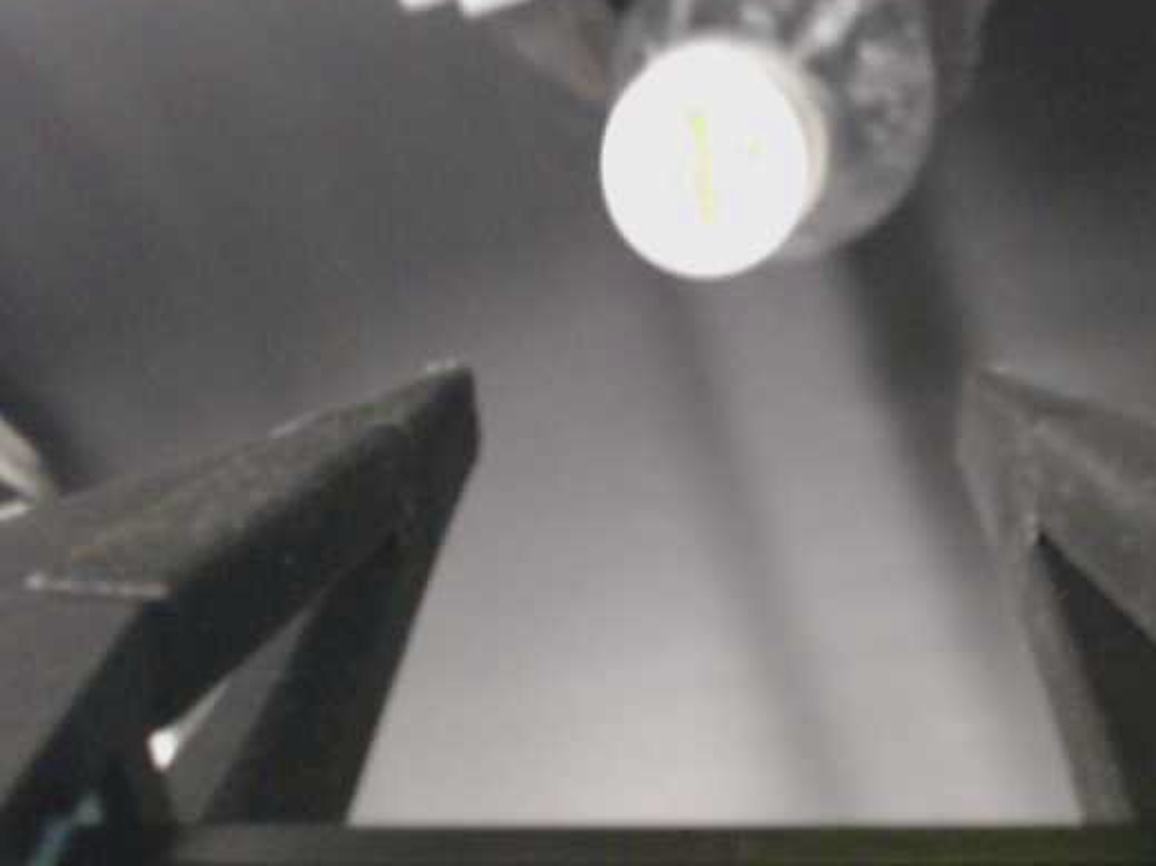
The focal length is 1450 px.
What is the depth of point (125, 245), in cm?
45.6
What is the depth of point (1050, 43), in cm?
39.3
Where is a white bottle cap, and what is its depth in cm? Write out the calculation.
Pixel: (716, 136)
Edges: (713, 38), (713, 277)
Apparent span = 277 - 38 = 239 px
Actual span: about 3.5 cm
Distance from the camera = focal length * actual span / apparent span = 1450 * 3.5 / 239 = 21.2 cm
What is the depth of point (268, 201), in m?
0.44
